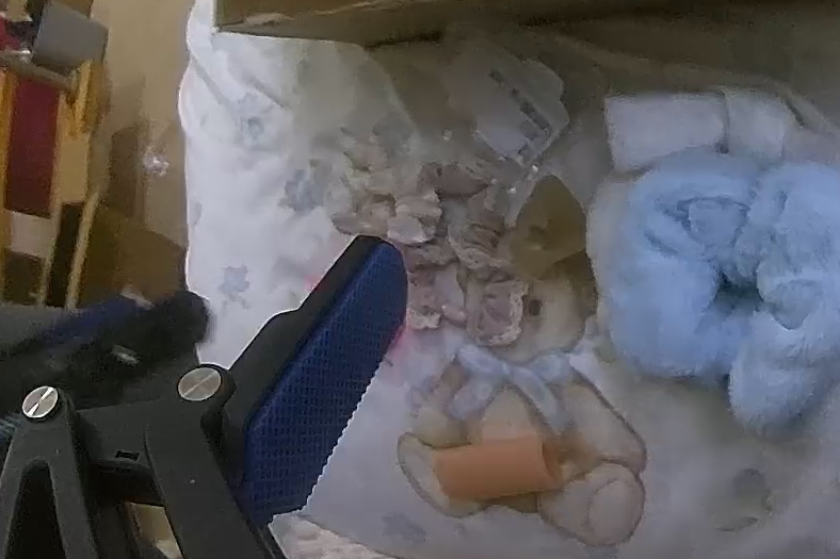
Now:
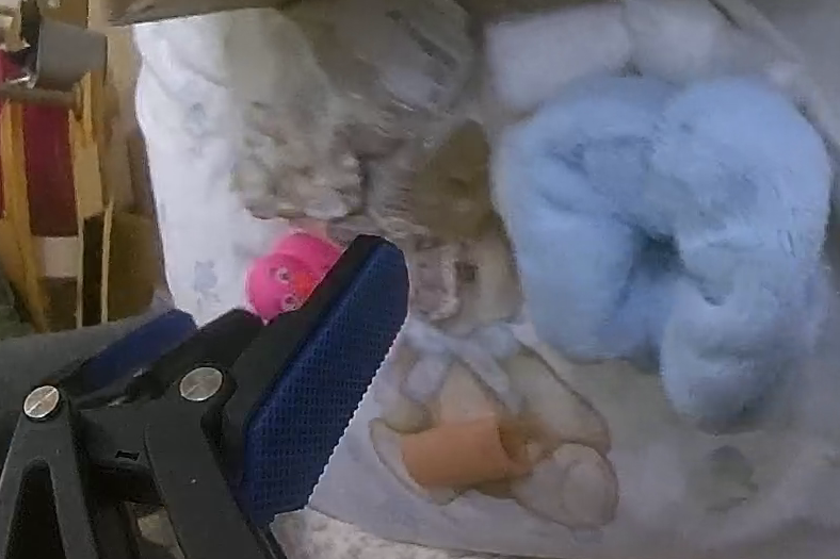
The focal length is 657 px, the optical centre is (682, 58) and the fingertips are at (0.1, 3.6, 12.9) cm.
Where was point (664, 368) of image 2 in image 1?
[733, 383]
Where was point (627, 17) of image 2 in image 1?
[724, 106]
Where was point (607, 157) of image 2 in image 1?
[709, 212]
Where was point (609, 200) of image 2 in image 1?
[705, 246]
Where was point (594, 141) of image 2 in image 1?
[699, 198]
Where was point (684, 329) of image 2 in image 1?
[763, 347]
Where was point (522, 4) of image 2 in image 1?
[621, 84]
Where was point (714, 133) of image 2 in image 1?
[803, 199]
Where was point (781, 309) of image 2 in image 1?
out of view
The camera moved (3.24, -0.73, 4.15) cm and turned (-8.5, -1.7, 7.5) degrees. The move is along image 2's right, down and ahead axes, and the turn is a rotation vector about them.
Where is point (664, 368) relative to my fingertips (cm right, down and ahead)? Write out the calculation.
In image 1: (733, 383)
Lens distortion: too large to triangulate
Depth by eye ≈ 13.2 cm
Right of the camera ≈ -0.4 cm
Down from the camera ≈ 6.8 cm
Offset = (right, down, depth) − fingertips = (-0.4, 6.8, 13.2) − (0.1, 3.6, 12.9) = (-0.5, 3.2, 0.3) cm
Between the fingers? no
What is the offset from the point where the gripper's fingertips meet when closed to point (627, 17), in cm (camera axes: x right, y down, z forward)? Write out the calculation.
In image 1: (724, 106)
Lens distortion: small
Without the rotation = (724, 106) rotated by (8.5, 1.7, -7.5) degrees = (743, 1)
Disparity in x = 743 − 627 = 116 px
Pixels from centre = 743 − 682 = 61 px
Depth = (focal length × move right − pixels from centre × move ahead) ÷ disparity = (657 × 3.24 − 61 × 4.15) ÷ 116 = (2128.68 − 253.15) ÷ 116 = 1875.53 ÷ 116 = 16.2 cm
Right of the camera = (x − centre x) × depth ÷ focal length = (627 − 682) × 16.2 ÷ 657 = -1.4 cm
Down from the camera = (y − centre y) × depth ÷ focal length = (17 − 58) × 16.2 ÷ 657 = -1.0 cm
Offset = (right, down, depth) − fingertips = (-1.4, -1.0, 16.2) − (0.1, 3.6, 12.9) = (-1.5, -4.6, 3.3) cm
Between the fingers? no
